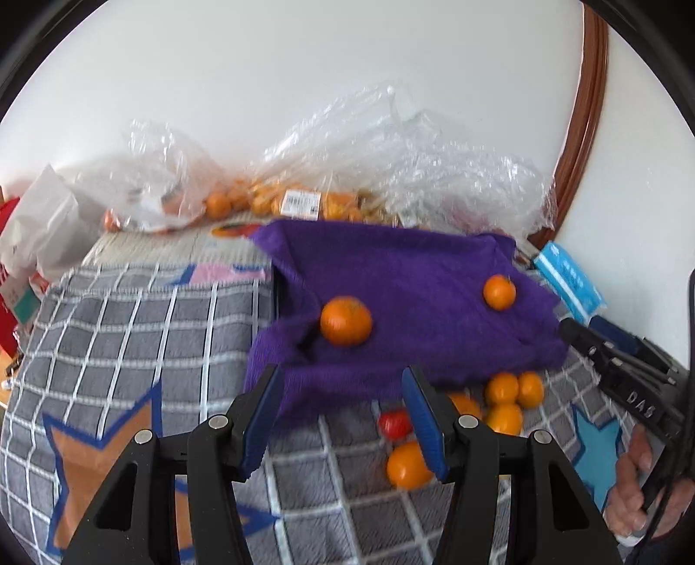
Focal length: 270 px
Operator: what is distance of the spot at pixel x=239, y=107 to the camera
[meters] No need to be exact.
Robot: 0.31m
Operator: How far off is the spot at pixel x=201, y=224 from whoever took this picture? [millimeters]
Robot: 320mm
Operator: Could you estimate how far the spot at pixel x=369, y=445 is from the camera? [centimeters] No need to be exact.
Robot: 16cm
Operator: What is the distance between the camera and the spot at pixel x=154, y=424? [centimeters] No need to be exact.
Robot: 13cm
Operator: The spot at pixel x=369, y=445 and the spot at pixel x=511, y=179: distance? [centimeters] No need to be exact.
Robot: 33cm
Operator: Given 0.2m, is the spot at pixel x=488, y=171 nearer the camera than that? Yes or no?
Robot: no
